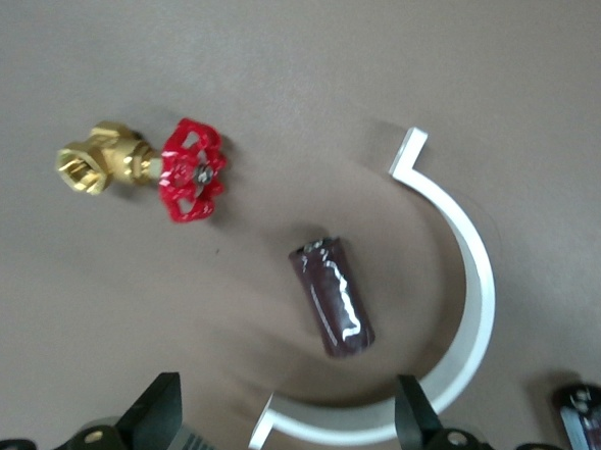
Question for the scene: gripper goes 110 mm ahead in its facing direction — is the dark capacitor still beyond it?
Answer:
no
Relative to the TCP, is the dark capacitor off to the right?
Answer:
yes
in the cam frame, jaws up or down toward the dark capacitor
Answer:
up
